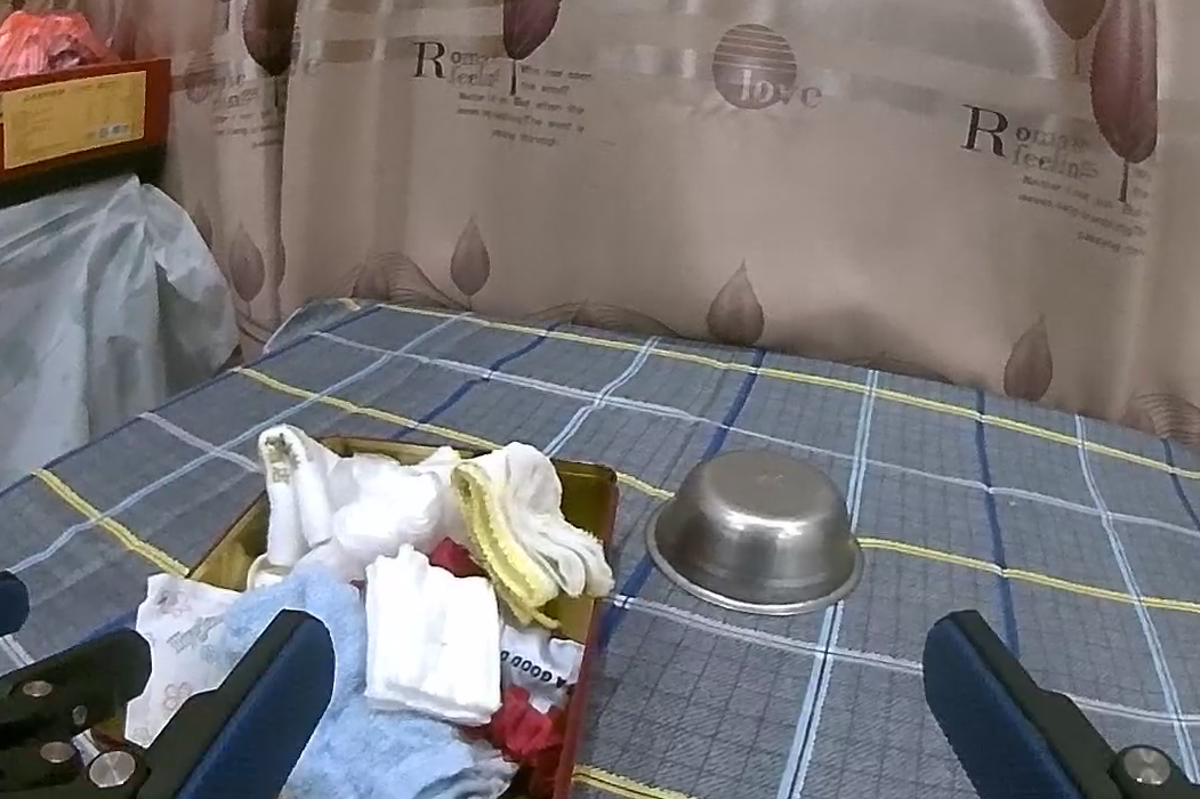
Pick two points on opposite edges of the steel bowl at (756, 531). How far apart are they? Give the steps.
Real span ≈ 12.0 cm
Edges: (649, 522), (857, 541)
Span in the image = sqrt((857 - 649)^2 + (541 - 522)^2) = 209 px
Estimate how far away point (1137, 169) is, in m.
0.43
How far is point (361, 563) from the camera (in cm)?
27.4
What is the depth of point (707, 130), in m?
0.57
